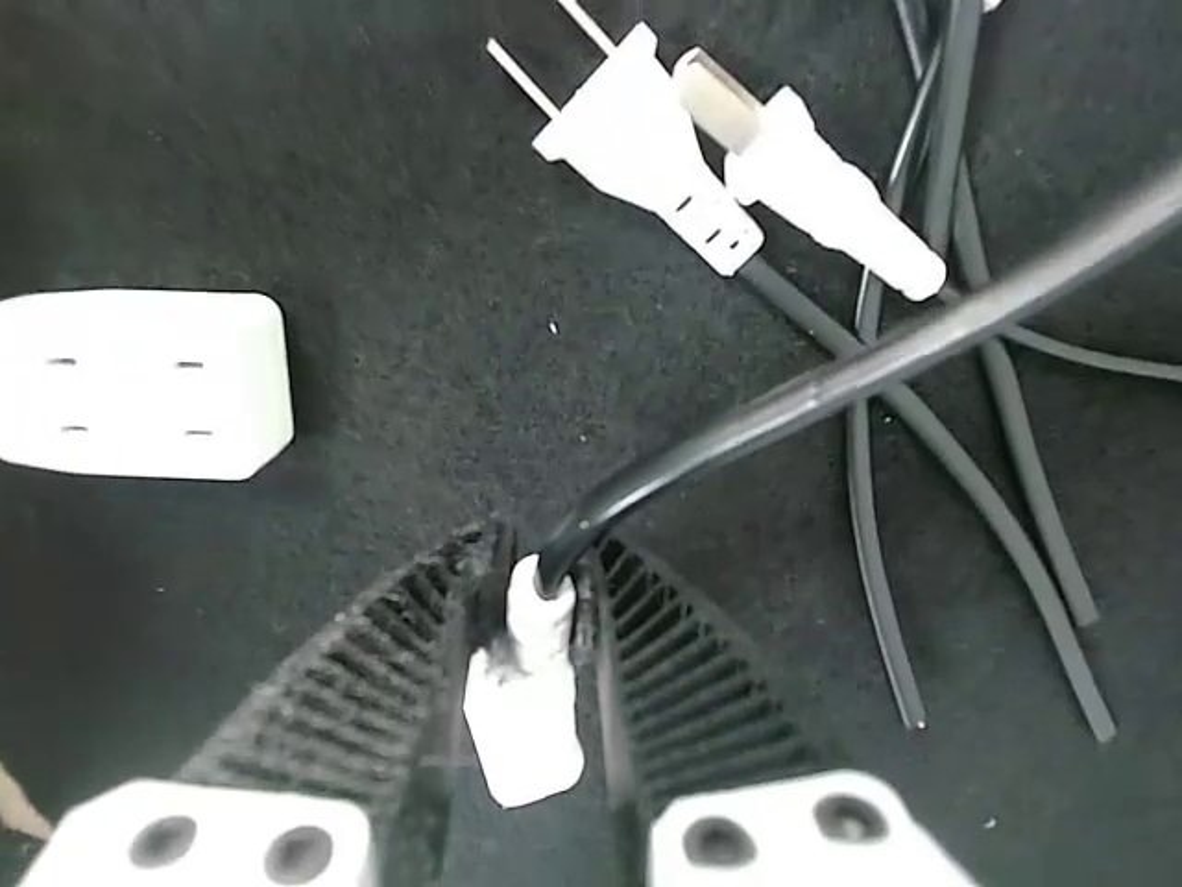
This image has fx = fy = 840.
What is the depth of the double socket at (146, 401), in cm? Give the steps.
Physical size ≈ 3.3 cm
Edges: (146, 291), (146, 477)
Apparent size = 477 − 291 = 186 px
Depth = focal length × physical size / apparent size = 840 × 3.3 / 186 = 14.9 cm
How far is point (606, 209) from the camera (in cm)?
14.2
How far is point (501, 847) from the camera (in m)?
0.190
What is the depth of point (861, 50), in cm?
13.1
